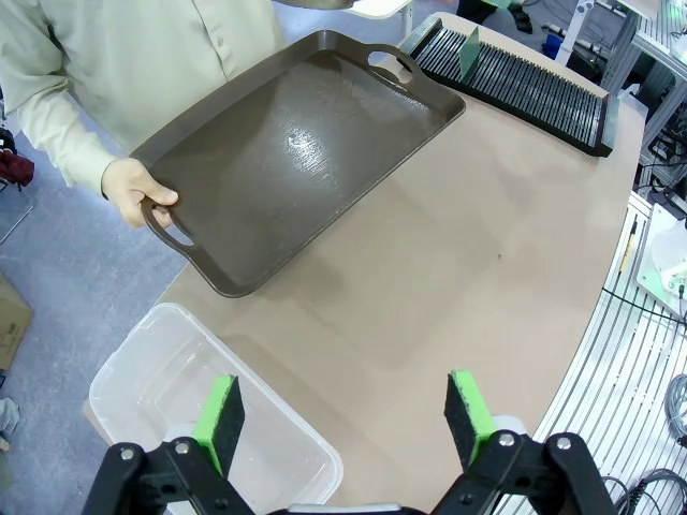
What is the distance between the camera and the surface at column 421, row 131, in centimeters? 49.2 cm
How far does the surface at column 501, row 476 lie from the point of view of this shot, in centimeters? 8.2 cm
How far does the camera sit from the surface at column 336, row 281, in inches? 22.7 in
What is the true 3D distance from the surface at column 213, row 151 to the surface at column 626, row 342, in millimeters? 842 mm
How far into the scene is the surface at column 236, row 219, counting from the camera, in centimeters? 46.8 cm
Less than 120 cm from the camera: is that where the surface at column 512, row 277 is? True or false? True
